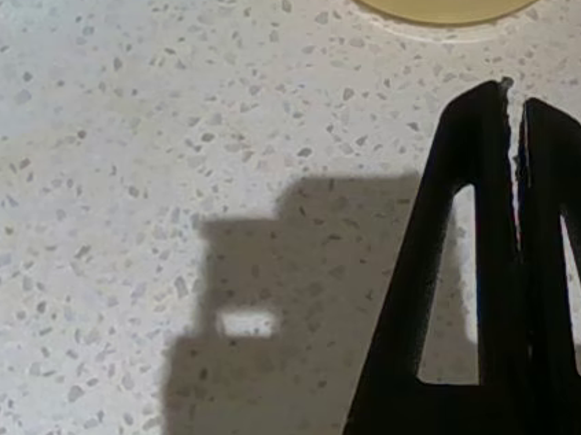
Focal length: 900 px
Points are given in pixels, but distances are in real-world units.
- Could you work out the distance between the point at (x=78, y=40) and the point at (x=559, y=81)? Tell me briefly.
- Just about 16.2 cm.
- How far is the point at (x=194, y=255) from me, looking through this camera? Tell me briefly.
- Close to 28.2 cm.
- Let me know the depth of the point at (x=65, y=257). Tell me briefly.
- The depth is 28.6 cm.
